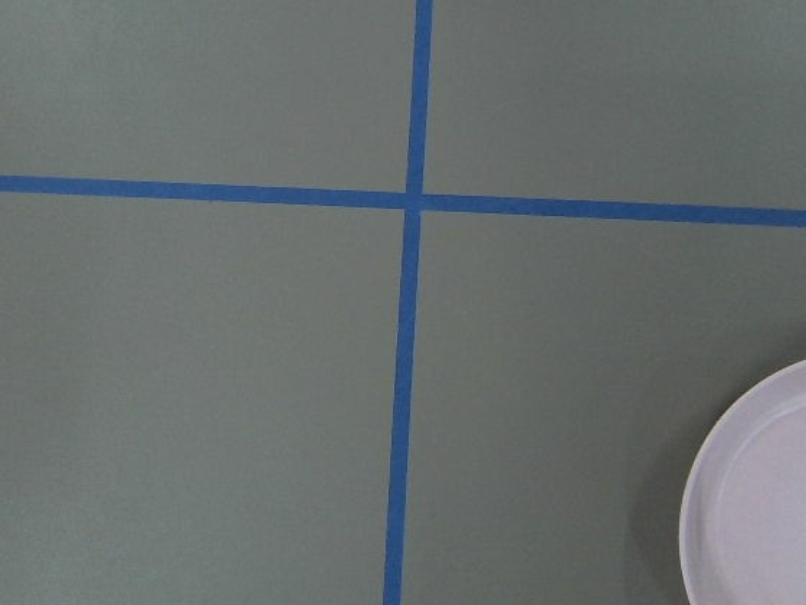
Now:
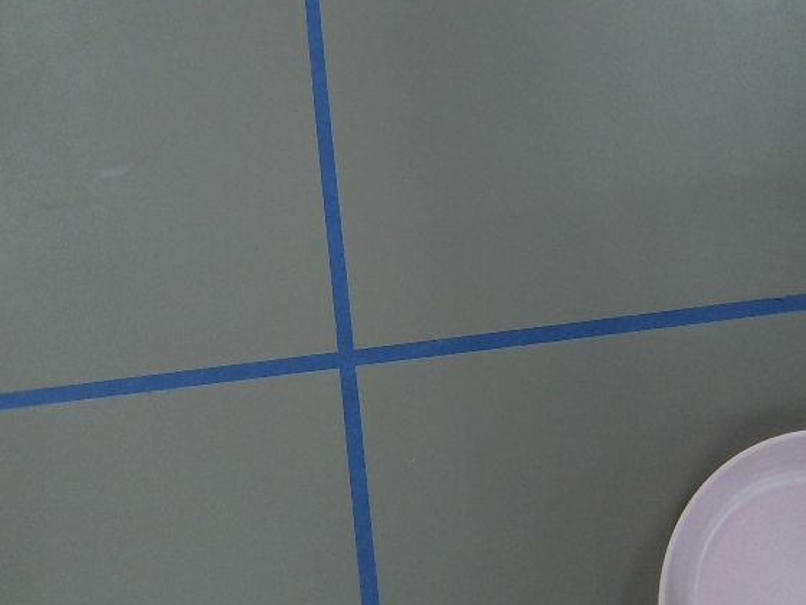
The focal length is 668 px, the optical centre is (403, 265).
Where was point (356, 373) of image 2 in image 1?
[420, 217]
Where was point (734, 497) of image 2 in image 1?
[784, 403]
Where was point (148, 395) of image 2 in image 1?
[209, 204]
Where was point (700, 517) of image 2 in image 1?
[745, 415]
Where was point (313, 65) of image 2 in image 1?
out of view
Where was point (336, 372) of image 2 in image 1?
[400, 212]
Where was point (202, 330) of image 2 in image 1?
[270, 147]
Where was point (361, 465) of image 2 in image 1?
[412, 308]
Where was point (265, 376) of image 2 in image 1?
[328, 205]
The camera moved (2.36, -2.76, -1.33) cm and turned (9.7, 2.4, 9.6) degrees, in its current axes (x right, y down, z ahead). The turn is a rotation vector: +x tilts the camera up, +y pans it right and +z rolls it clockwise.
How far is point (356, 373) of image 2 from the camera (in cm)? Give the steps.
In image 1: (420, 217)
Lens distortion: small
With the camera's turn undone = (420, 217) rotated by (-9.7, -2.4, -9.6) degrees = (393, 330)
Shift in y = 330 − 373 = -43 px
Pixels from centre = 330 − 265 = 65 px
Depth = (focal length × move down − pixels from centre × move ahead) / shift = (668 × (-2.76) − 65 × (-1.33)) / (-43) = (-1843.68 − (-86.45)) / (-43) = -1757.23 / (-43) = 40.9 cm
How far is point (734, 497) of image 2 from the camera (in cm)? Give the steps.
In image 1: (784, 403)
Lens distortion: small
With the camera's turn undone = (784, 403) rotated by (-9.7, -2.4, -9.6) degrees = (790, 455)
Shift in x = 790 − 734 = 56 px
Pixels from centre = 790 − 403 = 387 px
Depth = (focal length × move right − pixels from centre × move ahead) / shift = (668 × 2.36 − 387 × (-1.33)) / 56 = (1576.48 − (-514.71)) / 56 = 2091.19 / 56 = 37.3 cm
